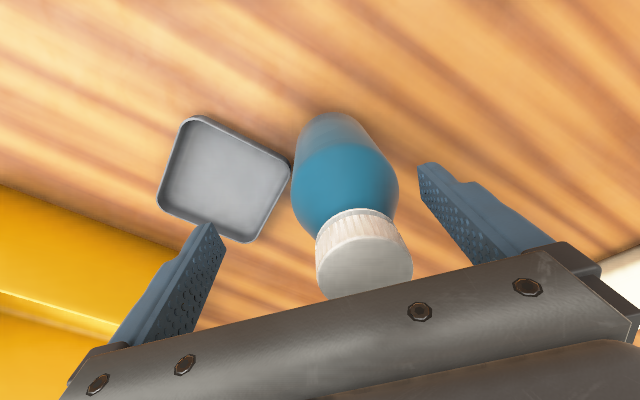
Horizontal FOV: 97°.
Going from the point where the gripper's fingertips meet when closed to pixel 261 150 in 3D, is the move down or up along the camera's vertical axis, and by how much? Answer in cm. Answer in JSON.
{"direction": "up", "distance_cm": 4.8}

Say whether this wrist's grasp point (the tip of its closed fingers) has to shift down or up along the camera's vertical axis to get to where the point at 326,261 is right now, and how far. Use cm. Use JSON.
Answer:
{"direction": "down", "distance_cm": 1.8}

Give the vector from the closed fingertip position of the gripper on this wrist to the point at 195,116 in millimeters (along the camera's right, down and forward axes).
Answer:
(-100, -74, 79)

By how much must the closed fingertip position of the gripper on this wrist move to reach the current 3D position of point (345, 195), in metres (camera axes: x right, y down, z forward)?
(0.014, -0.007, -0.021)

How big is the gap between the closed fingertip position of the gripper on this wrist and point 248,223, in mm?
159

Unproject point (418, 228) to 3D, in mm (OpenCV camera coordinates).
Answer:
(107, 31, 307)

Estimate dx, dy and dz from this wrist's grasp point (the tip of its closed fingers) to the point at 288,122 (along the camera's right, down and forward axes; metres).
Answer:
(-0.026, -0.074, 0.097)

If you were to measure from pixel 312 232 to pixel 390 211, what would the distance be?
41 mm

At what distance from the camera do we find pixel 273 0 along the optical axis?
0.687 ft

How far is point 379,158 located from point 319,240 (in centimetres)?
6.3

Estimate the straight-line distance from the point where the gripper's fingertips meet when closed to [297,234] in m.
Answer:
0.16

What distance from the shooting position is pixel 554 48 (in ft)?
0.76

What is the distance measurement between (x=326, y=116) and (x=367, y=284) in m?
0.15

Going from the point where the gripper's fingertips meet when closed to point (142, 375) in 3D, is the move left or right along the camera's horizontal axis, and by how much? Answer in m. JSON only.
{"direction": "left", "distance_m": 0.036}

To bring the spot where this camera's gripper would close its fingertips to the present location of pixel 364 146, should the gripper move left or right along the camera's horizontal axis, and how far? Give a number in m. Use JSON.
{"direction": "right", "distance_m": 0.027}

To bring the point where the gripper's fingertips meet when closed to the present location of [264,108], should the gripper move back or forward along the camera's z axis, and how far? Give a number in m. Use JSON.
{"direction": "forward", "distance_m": 0.091}

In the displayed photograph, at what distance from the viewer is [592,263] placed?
67 mm

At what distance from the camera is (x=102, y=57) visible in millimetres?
222

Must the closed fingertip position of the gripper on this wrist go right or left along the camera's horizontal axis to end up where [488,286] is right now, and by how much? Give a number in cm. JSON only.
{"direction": "right", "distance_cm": 3.6}

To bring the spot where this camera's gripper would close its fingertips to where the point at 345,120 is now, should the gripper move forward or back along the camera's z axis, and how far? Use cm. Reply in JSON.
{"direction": "forward", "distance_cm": 6.2}
